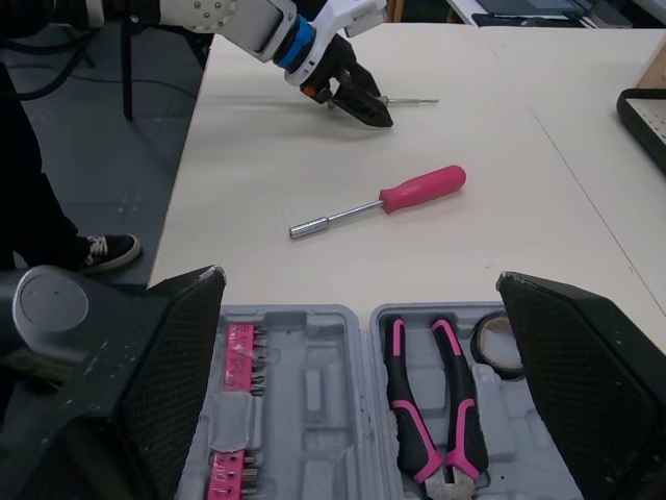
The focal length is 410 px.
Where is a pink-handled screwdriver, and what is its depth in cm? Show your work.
Location: (444, 181)
Endpoints: (290, 233), (465, 174)
Span in pixels = sqrt((465 - 290)^2 + (233 - 174)^2) = 185 px
True span: about 16.8 cm
Distance from the camera = focal length * true span / span in pixels = 410 * 16.8 / 185 = 37.2 cm
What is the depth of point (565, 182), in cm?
39.4
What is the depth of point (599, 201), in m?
0.379
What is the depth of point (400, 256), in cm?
32.8
